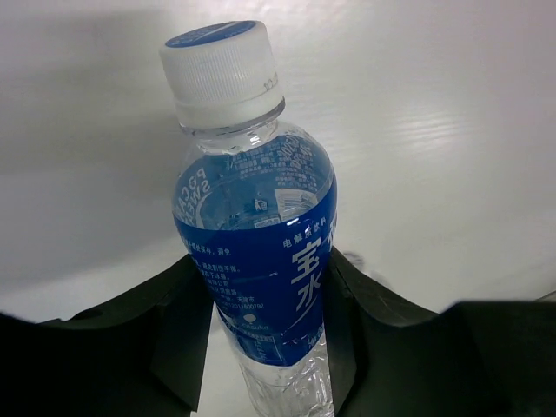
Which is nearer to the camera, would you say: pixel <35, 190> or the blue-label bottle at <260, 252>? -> The blue-label bottle at <260, 252>
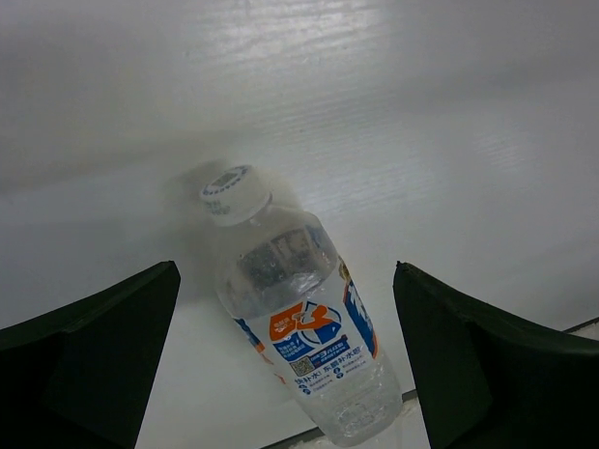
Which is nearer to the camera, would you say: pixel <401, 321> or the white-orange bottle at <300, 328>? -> Pixel <401, 321>
